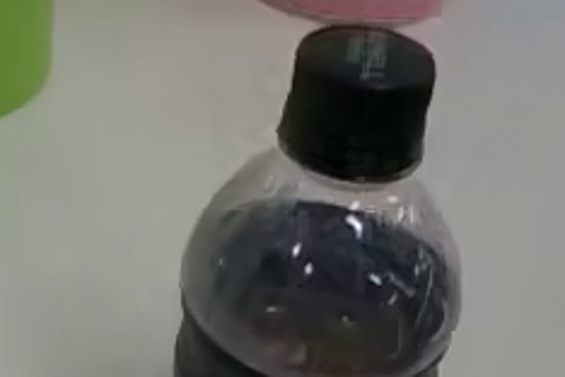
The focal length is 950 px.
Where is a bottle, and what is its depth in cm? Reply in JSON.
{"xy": [319, 310], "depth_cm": 20.6}
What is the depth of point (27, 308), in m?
0.377
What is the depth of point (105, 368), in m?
0.356
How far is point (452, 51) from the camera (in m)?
0.597
